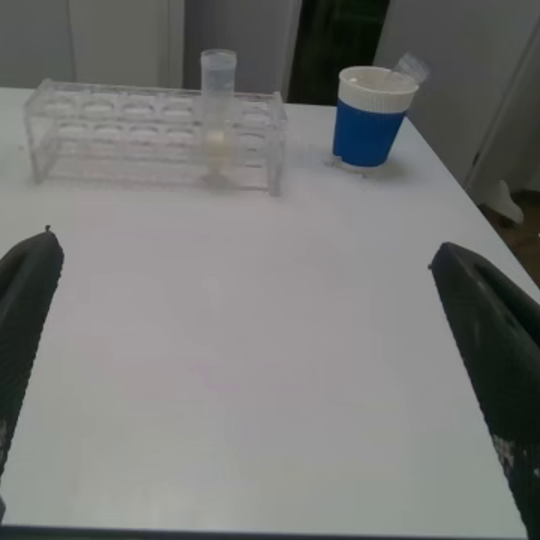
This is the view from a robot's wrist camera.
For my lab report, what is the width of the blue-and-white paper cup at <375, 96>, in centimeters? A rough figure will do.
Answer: I'd put it at 6 centimeters.
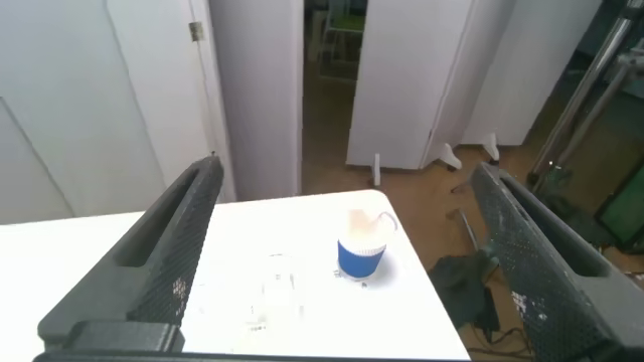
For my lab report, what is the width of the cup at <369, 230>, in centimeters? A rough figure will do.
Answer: I'd put it at 6 centimeters.
